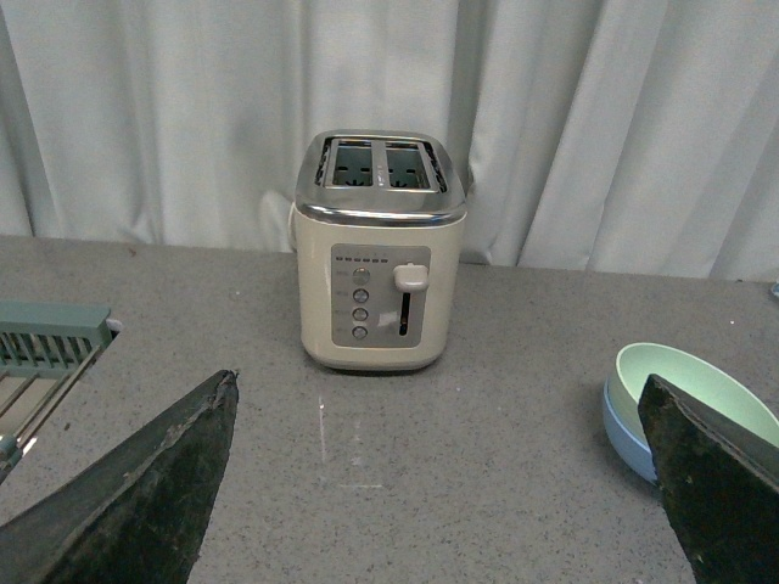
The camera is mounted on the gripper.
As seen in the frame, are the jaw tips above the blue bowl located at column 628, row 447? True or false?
true
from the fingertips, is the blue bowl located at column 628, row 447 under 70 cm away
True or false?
true
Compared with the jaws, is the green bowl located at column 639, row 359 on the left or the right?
right
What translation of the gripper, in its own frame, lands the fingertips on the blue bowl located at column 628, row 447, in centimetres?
right: 18 cm; down: 23 cm; forward: 20 cm
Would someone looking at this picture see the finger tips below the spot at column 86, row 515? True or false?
false
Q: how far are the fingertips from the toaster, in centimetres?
approximately 31 cm
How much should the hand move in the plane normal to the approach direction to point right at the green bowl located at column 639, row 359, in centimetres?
right: 22 cm; down: 20 cm
